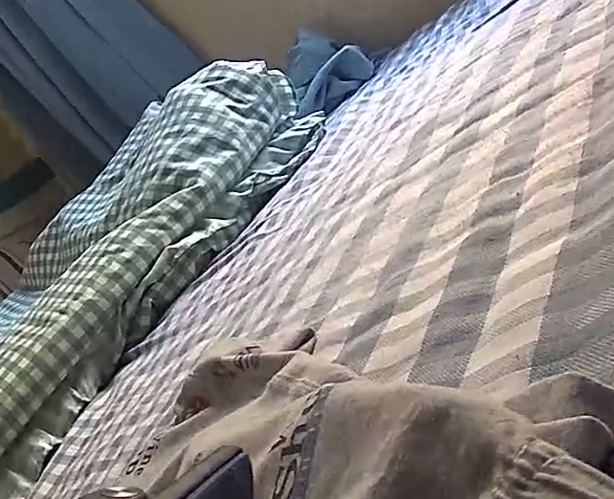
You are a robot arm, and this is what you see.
camera-nearest of the surface at 156,227 and the surface at 105,183: surface at 156,227
depth reading for the surface at 72,167 (centimeters): 165.1
viewer distance to the surface at 543,315 (centimeters): 23.1
